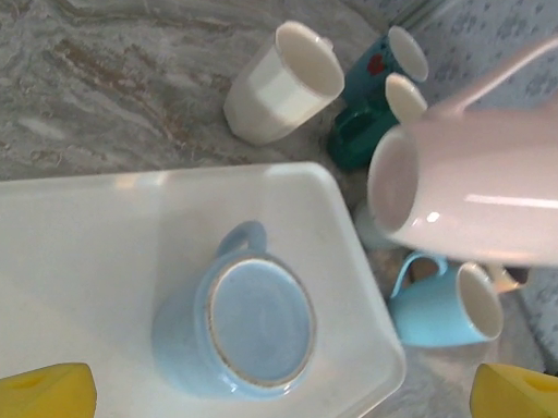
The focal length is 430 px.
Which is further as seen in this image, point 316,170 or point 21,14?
point 316,170

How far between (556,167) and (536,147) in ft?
0.04

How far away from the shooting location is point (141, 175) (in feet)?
1.18

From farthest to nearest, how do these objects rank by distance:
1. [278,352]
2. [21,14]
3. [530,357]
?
[530,357] → [21,14] → [278,352]

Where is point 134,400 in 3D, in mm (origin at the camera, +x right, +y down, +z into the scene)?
(-102, 135, 295)

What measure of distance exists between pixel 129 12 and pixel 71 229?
24.8cm

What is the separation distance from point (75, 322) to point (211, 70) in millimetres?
309

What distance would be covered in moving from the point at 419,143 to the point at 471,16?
76.1cm

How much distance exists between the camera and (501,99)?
78.7 centimetres

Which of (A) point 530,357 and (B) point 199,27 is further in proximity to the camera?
(A) point 530,357

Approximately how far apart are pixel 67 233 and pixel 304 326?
0.19 meters

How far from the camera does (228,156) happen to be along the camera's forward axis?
447mm

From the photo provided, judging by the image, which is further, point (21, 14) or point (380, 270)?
point (380, 270)

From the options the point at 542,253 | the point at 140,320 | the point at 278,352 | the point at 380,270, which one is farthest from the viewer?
the point at 380,270

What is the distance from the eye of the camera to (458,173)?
18.4cm

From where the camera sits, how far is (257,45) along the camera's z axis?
553 mm

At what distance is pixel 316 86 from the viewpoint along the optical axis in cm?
42.8

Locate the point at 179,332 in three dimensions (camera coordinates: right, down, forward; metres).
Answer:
(-0.065, 0.080, 0.274)

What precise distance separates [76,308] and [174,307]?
7.0 centimetres

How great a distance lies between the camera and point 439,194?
0.19 metres

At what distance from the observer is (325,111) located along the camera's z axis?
1.935 feet

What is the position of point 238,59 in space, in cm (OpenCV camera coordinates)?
(-4.9, -17.8, 51.7)

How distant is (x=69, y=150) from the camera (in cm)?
34.1
